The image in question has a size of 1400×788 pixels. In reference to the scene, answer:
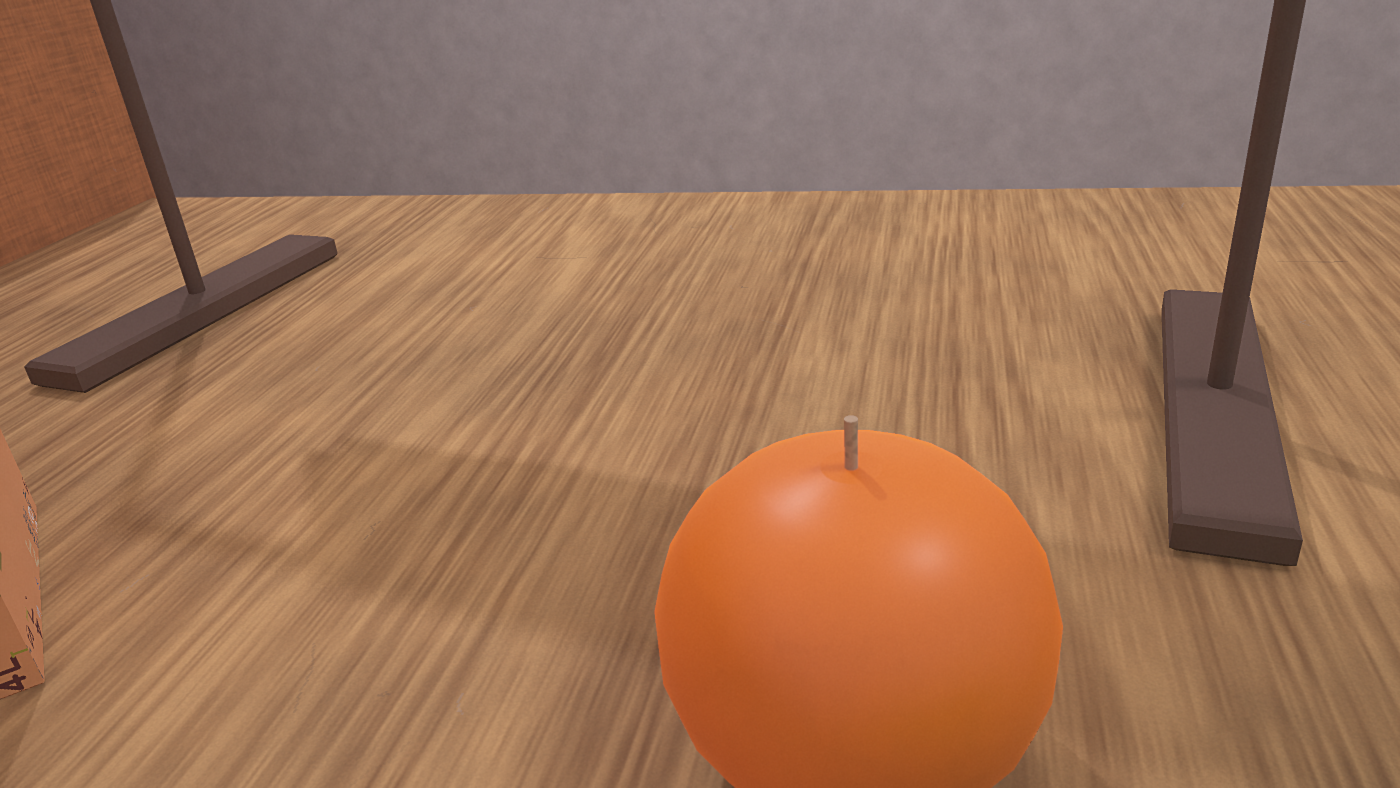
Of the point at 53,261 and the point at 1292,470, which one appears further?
the point at 53,261

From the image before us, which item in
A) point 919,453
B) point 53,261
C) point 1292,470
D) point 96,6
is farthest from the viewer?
point 53,261

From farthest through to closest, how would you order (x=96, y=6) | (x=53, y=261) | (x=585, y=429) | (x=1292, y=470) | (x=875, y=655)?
(x=53, y=261), (x=96, y=6), (x=585, y=429), (x=1292, y=470), (x=875, y=655)

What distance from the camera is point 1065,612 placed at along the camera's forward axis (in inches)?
10.03

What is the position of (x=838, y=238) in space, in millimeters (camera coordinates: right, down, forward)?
(69, -78, 508)

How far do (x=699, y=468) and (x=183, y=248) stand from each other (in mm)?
288

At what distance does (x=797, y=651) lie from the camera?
0.168 m

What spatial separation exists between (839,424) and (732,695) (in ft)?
0.594

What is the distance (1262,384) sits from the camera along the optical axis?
0.324 meters

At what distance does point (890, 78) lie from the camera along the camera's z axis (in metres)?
2.511

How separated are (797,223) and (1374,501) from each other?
30.9 centimetres

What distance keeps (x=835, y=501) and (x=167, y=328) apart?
375 mm

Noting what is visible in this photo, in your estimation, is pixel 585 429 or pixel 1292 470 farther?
pixel 585 429

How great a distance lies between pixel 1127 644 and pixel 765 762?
0.374 feet

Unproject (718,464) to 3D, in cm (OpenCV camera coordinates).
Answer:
(0.6, 2.3, 32.9)

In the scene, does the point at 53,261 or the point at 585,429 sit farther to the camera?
the point at 53,261

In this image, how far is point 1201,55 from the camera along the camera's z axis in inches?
88.11

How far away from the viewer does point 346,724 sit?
0.240 m

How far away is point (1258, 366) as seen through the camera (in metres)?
0.334

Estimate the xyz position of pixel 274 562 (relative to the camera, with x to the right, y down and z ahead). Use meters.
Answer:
(-0.126, 0.050, 0.300)

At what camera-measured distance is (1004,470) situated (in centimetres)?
31.3

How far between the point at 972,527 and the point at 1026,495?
13.3 centimetres

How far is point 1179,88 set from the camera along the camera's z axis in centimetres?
228.4
